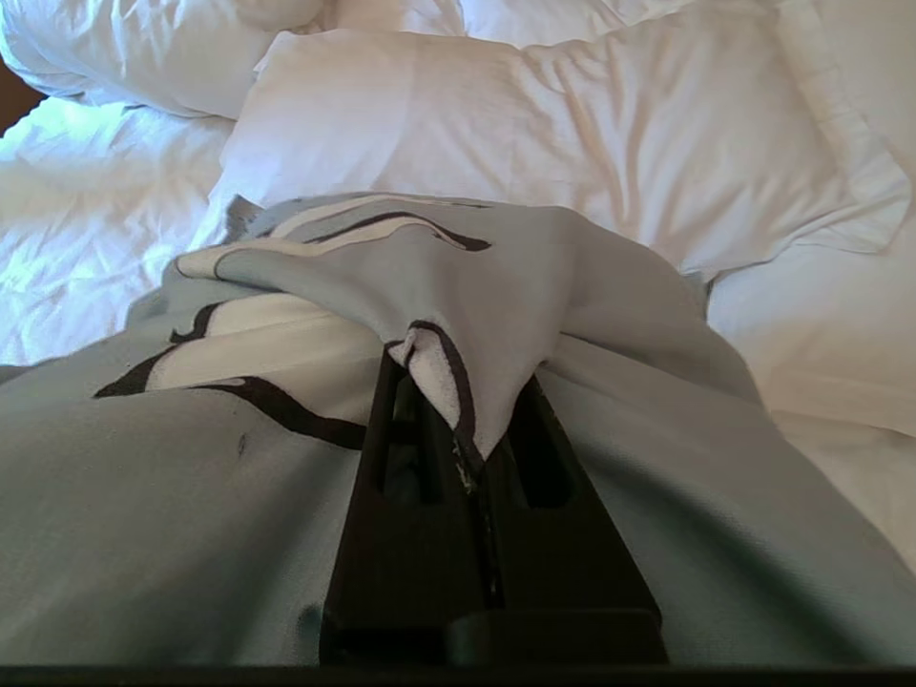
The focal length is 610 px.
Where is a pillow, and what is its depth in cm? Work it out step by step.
Location: (644, 127)
Edge pixels: (246, 106), (832, 148)
Size in the image = √((832 − 246)² + (148 − 106)²) = 588 px
Physical size ≈ 67.8 cm
Distance from the camera = focal length × physical size / size in the image = 610 × 67.8 / 588 = 70.3 cm
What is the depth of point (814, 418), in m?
0.634
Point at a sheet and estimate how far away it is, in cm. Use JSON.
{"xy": [4, 280], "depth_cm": 77.9}
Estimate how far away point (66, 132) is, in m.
0.986
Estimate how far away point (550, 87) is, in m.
0.717
